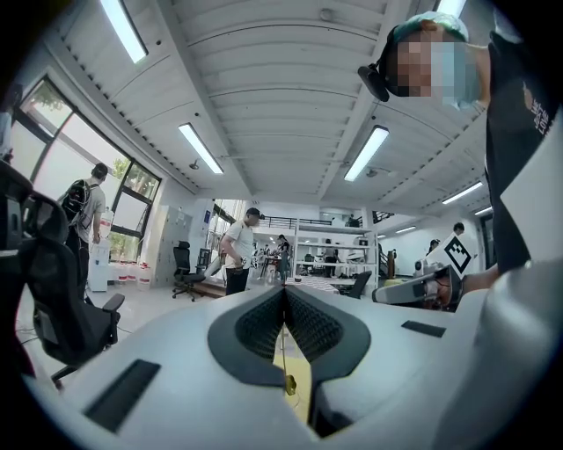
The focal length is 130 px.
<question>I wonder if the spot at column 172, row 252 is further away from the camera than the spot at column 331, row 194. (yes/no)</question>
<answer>No</answer>
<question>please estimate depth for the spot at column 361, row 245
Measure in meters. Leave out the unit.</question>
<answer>3.12</answer>
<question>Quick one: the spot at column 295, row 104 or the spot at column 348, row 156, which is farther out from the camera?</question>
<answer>spot at column 348, row 156</answer>
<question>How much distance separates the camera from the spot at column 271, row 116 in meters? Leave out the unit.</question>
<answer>1.66</answer>
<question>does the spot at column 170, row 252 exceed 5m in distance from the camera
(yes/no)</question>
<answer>No</answer>
